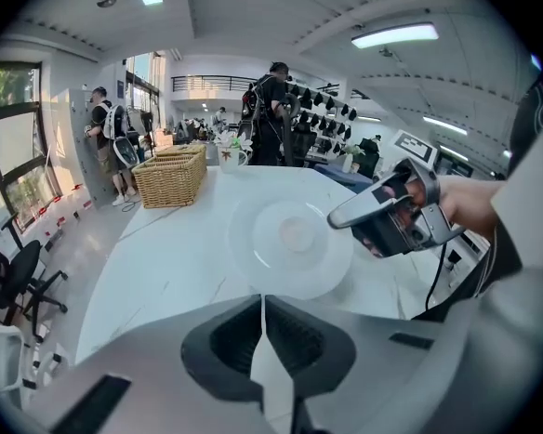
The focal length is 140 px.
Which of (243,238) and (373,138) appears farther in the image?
(373,138)

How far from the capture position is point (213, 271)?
0.530 ft

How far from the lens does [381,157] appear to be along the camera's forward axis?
161.46 inches

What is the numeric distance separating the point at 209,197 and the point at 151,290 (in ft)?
0.809

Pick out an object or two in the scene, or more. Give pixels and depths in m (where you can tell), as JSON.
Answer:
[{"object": "high ceiling", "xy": [262, 23]}, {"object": "white marble-look table", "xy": [179, 263], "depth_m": 0.161}]

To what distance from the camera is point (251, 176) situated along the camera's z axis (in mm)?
496

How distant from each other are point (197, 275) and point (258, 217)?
0.349ft

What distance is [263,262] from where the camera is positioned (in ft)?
0.475

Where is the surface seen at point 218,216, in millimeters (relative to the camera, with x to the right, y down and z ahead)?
(-104, -2, 265)

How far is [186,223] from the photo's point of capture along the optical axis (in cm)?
23.1

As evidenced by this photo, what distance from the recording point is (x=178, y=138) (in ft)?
8.523

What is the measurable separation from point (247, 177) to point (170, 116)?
5455 millimetres

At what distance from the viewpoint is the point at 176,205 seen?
271 mm

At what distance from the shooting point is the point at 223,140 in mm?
423

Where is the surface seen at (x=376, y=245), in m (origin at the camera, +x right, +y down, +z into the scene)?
(0.133, 0.035, 0.155)

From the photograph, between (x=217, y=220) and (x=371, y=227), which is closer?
(x=371, y=227)

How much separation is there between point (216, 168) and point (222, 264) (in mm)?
475

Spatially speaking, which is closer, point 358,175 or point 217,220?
point 217,220
